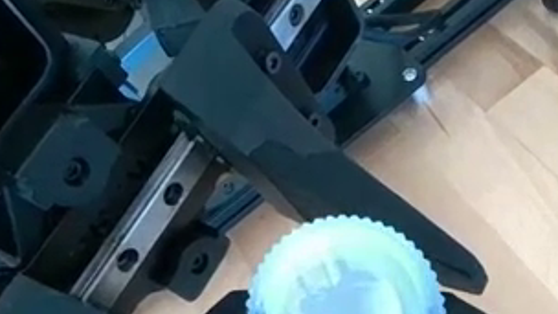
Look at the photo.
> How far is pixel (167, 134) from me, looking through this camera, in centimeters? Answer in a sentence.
Pixel (167, 134) is at a depth of 15.5 centimeters.
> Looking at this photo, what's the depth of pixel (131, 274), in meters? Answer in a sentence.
The range from the camera to pixel (131, 274) is 0.154 meters.
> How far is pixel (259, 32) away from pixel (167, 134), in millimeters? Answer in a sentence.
The Euclidean distance from pixel (259, 32) to pixel (167, 134) measures 37 millimeters.
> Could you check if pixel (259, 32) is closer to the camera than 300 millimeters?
yes
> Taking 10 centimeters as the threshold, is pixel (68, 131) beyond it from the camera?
yes
